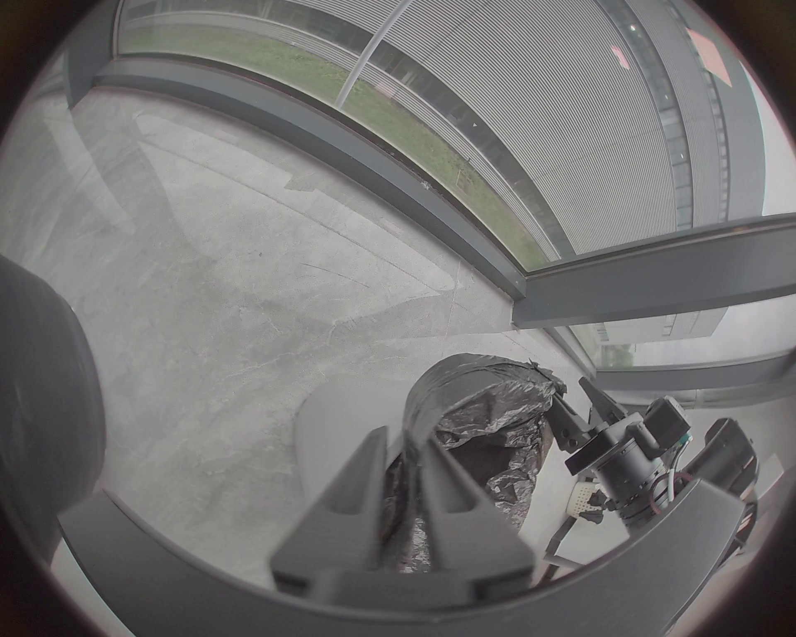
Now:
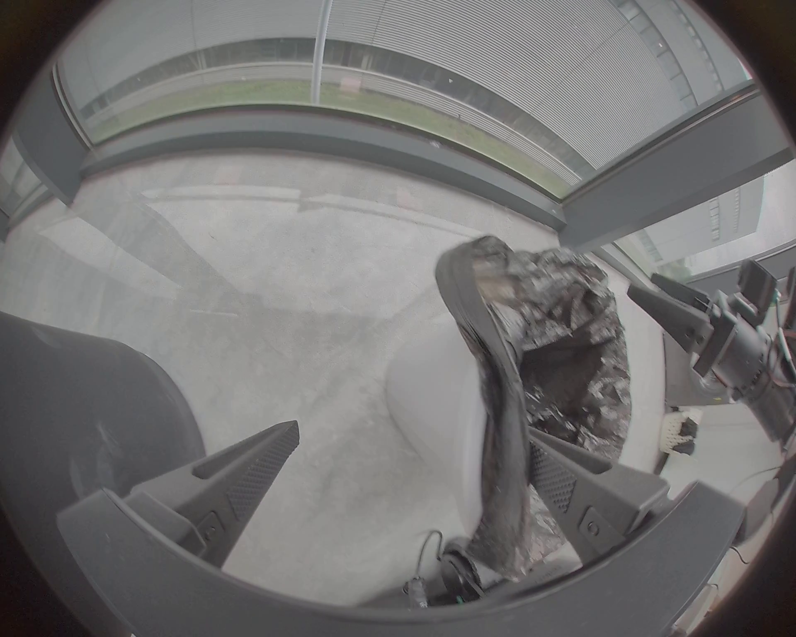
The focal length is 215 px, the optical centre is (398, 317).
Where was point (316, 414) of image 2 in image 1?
[216, 426]
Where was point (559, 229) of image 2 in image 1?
[517, 299]
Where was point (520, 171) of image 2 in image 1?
[499, 235]
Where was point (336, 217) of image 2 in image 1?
[297, 226]
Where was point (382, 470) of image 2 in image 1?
[273, 495]
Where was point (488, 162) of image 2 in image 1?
[470, 218]
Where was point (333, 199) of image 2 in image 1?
[301, 206]
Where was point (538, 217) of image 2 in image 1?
[501, 283]
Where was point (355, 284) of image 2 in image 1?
[292, 304]
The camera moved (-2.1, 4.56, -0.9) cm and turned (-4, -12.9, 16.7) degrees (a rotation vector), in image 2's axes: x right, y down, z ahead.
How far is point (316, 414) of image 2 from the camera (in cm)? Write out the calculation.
Same point in image 1: (216, 426)
Lens distortion: too large to triangulate
Estimated depth ≈ 27.9 cm
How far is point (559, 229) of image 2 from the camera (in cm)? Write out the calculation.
Same point in image 1: (517, 299)
Lens distortion: too large to triangulate
Estimated depth ≈ 49.9 cm
